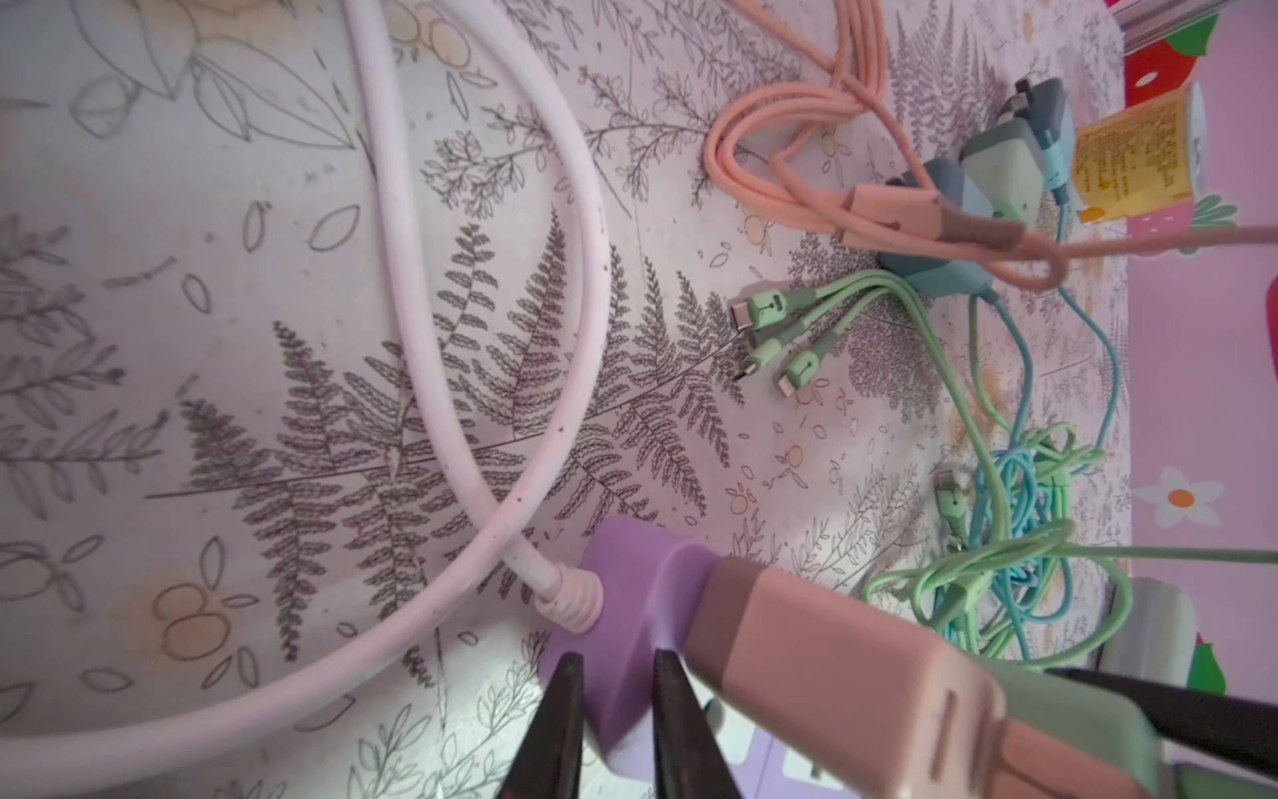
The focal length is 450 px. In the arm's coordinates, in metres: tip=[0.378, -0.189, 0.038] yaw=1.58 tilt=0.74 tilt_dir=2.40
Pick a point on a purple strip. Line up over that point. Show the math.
Purple strip: at (636, 574)
Going straight down, the gripper lands at: (616, 678)
Gap right in the picture ≈ 0.006 m
Gap up in the picture ≈ 0.018 m
Picture right, in the arm's axes = (cos(yaw), sin(yaw)) = (cos(1.58), sin(1.58)) = (-0.009, 1.000)
Picture up, in the arm's axes = (-sin(yaw), cos(yaw)) = (-1.000, -0.009)
Move = gap right × picture right + gap up × picture up = 0.006 × (-0.009, 1.000) + 0.018 × (-1.000, -0.009) = (-0.018, 0.006) m
Goal = tip + move = (0.378, -0.189) + (-0.018, 0.006) = (0.360, -0.183) m
Length of the move = √((-0.018)² + 0.006²) = 0.019 m
Lined up to begin with (within 0.02 m)? 0.019 < 0.02, so yes
